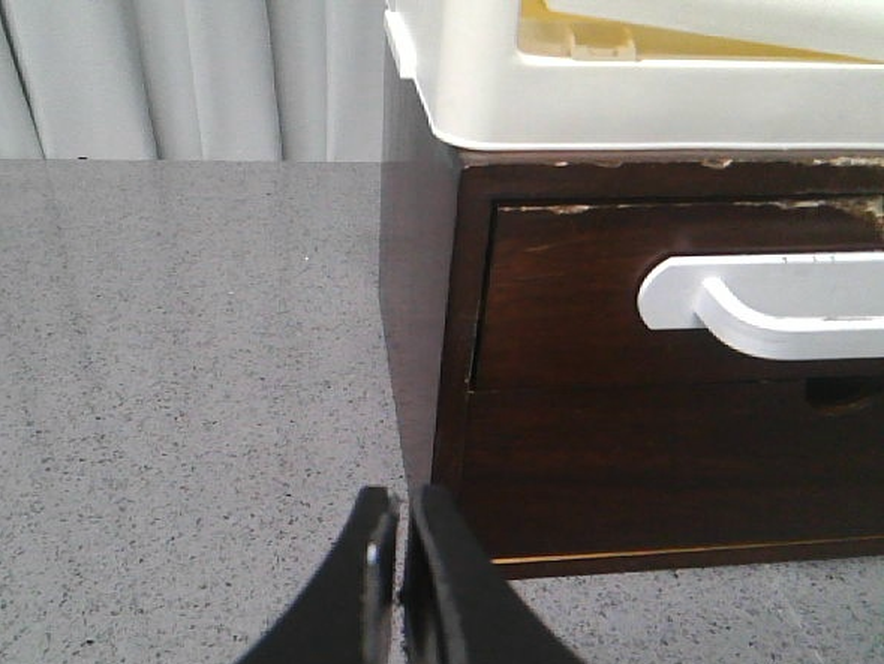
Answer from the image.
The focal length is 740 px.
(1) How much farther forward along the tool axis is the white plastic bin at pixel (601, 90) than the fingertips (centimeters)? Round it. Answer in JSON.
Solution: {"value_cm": 14}
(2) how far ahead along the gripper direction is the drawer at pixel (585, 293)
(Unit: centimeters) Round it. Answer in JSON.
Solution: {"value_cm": 15}
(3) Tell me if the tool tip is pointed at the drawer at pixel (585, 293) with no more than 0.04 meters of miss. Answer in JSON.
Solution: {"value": false}
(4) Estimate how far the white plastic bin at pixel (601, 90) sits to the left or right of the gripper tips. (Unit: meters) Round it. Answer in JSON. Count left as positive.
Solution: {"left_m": -0.06}
